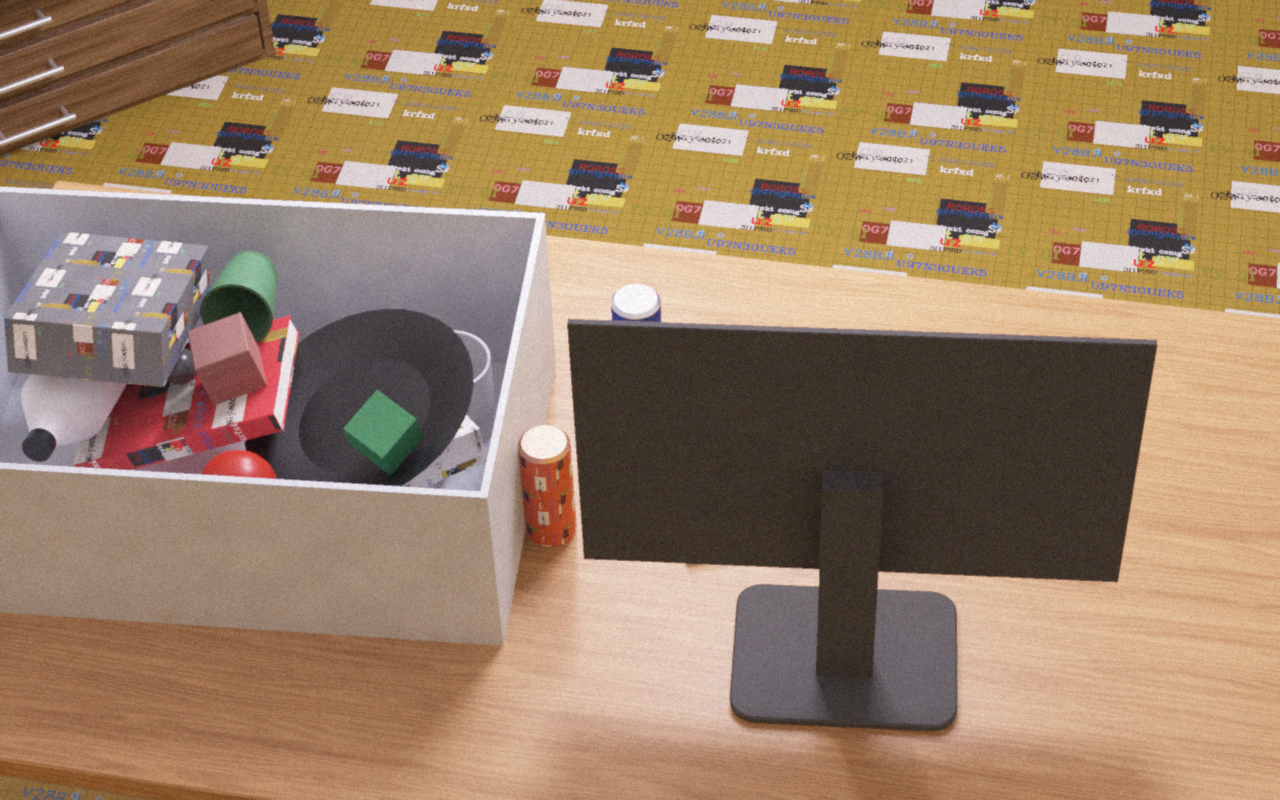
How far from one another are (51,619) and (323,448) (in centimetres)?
32.4

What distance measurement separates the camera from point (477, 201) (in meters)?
3.878

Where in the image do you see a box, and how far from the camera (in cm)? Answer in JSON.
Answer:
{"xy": [107, 309], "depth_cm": 246.0}

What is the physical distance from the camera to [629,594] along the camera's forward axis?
8.227 feet

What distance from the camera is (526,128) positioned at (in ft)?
13.120

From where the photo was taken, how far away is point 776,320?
278.0 centimetres

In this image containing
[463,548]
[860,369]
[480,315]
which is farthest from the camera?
[480,315]

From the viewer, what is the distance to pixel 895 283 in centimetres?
281.6

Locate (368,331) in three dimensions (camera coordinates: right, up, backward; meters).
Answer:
(-0.283, 0.072, -2.586)

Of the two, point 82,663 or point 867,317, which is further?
point 867,317

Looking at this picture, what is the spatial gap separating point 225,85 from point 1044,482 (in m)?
2.226

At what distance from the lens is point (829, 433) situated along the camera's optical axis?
220.7 cm

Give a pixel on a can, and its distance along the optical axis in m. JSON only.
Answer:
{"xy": [547, 486], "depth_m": 2.483}

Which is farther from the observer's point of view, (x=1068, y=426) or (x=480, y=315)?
(x=480, y=315)

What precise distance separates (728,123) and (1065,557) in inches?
71.26

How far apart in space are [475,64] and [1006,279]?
0.991 m

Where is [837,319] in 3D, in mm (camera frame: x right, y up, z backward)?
(221, 90, -2778)

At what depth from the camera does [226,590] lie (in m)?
2.451

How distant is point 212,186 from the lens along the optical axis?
12.869 ft
